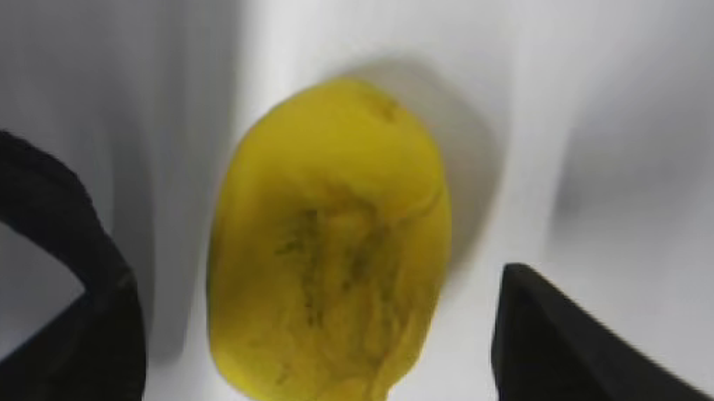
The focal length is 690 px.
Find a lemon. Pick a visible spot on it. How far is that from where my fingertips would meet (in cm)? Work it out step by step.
Where the fingertips would meet: pixel (313, 313), depth ≈ 12.1 cm
Lemon: pixel (331, 247), depth ≈ 11.7 cm
Ahead = object depth − fingertip depth = 11.7 − 12.1 = -0.4 cm
Right of the fingertips ≈ 0.3 cm
Down from the fingertips ≈ -1.2 cm
Distance = √(ahead² + right² + down²) = √((-0.4)² + 0.3² + (-1.2)²) = 1.3 cm
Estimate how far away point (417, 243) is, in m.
0.119
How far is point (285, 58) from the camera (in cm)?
15.3
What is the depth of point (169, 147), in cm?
17.0
